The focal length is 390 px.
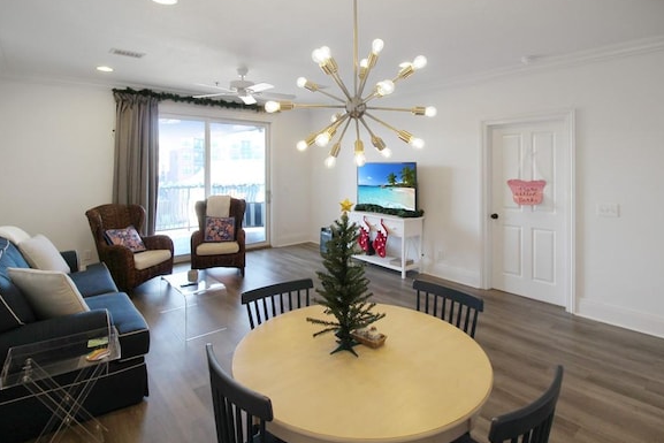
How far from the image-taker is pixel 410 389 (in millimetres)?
1420

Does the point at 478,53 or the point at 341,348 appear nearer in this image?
the point at 341,348

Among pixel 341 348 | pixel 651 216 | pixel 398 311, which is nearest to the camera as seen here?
pixel 341 348

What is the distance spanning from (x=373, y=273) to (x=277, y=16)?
3.68 metres

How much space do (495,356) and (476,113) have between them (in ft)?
9.88

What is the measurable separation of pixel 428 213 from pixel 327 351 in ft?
13.6

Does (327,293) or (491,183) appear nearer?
(327,293)

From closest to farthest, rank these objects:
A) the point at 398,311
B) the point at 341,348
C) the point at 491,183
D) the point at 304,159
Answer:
the point at 341,348 < the point at 398,311 < the point at 491,183 < the point at 304,159

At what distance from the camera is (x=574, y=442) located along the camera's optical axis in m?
2.15

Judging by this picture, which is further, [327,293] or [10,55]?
[10,55]

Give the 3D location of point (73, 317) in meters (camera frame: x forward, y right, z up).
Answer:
(2.29, -1.55, -0.57)

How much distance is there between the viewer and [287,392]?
1386 millimetres

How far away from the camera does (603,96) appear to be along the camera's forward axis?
3.80m

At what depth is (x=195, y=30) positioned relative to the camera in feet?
10.8

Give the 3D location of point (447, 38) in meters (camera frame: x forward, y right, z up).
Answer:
(3.49, 1.02, 1.62)

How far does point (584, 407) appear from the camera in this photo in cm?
246

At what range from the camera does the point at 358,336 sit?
179cm

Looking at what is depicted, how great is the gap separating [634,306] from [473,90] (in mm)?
2927

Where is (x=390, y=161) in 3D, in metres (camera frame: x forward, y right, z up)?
(5.88, 0.88, 0.90)

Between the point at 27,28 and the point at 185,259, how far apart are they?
148 inches

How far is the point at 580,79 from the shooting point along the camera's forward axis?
3.94 metres

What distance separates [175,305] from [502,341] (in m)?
3.36

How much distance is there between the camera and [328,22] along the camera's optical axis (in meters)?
3.11
